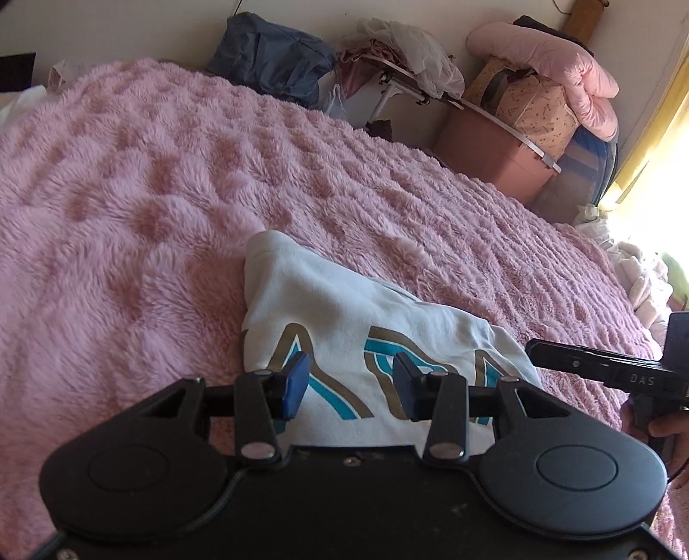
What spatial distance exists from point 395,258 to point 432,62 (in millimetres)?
1119

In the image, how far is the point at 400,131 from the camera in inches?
61.62

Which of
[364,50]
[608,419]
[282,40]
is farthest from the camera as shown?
[364,50]

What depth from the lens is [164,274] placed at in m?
0.19

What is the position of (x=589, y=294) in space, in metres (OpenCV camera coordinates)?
(0.643, 0.037, 0.703)

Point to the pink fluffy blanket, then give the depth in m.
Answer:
[151,194], 0.236 m

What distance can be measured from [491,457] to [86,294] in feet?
0.72

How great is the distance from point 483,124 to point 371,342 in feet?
4.89

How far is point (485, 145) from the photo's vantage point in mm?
1332

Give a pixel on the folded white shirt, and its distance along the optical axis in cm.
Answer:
(345, 310), 22.3 cm

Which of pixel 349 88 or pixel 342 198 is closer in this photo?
pixel 342 198

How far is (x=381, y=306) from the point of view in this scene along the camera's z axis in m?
0.25

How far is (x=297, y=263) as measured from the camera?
0.739 ft

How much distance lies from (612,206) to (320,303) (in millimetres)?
1732

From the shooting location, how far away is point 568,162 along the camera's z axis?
1.32 m

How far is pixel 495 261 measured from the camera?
49.1 centimetres

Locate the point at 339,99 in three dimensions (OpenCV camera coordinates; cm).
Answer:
(-6.3, -86.4, 136.3)

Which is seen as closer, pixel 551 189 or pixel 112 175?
pixel 112 175

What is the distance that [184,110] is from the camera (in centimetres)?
37.4
